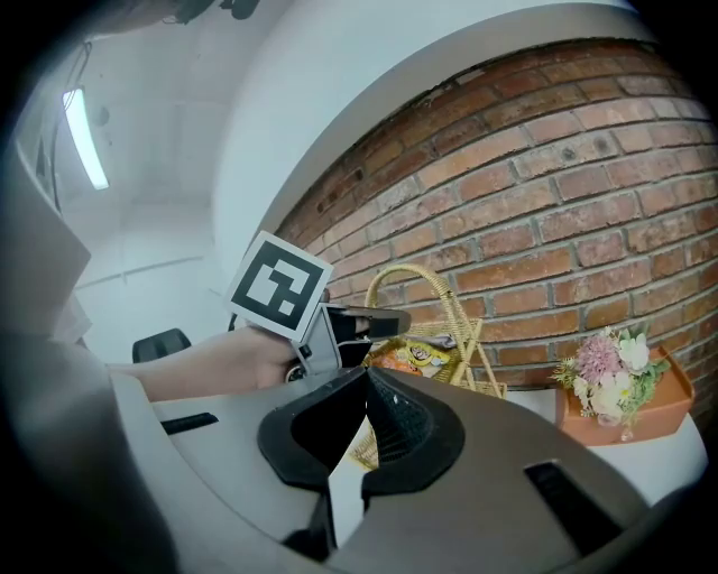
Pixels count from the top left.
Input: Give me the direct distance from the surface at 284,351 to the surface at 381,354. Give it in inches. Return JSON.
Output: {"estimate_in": 5.6}
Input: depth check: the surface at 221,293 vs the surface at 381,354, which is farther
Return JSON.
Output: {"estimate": "surface at 221,293"}
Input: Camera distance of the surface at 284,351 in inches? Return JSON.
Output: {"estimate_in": 4.8}
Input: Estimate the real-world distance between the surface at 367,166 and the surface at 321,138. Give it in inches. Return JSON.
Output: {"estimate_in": 5.5}
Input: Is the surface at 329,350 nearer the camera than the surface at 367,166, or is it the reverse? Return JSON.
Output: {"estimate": "surface at 329,350"}
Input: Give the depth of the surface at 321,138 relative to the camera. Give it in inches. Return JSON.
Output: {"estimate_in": 12.1}
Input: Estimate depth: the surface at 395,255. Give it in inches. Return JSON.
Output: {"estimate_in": 16.2}
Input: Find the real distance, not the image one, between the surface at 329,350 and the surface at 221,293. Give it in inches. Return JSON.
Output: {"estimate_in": 108.3}
